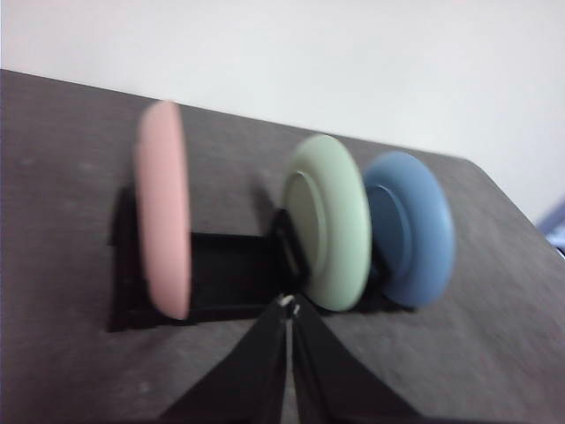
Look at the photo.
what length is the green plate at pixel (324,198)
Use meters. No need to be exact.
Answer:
roughly 0.19 meters
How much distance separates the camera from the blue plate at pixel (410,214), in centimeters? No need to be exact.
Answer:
roughly 43 centimeters
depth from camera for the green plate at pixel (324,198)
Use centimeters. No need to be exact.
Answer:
roughly 38 centimeters
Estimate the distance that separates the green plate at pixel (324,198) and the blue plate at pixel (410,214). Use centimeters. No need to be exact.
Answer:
roughly 11 centimeters
